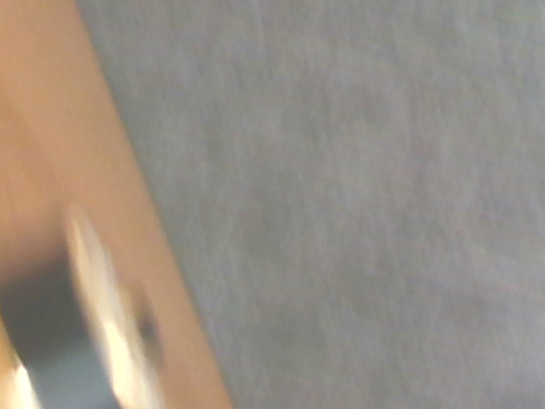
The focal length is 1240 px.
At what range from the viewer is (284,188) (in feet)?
4.523

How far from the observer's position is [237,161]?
1.396m

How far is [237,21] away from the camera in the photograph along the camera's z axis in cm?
145.9

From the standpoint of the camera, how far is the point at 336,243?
4.422 ft

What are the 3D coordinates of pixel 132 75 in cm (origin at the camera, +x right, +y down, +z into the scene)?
(-16.1, -15.0, 144.6)

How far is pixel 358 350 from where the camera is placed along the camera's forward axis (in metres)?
1.298

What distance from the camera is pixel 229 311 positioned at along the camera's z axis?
1329mm

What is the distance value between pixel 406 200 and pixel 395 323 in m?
0.139

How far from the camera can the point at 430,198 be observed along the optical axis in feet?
4.445

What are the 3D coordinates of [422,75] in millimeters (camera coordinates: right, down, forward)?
(163, -141, 1410)

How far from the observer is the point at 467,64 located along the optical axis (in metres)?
1.407

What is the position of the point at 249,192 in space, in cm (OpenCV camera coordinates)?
(-2.5, -1.4, 138.1)

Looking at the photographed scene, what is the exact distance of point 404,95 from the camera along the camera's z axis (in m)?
1.403

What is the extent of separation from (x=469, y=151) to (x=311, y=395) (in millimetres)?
316
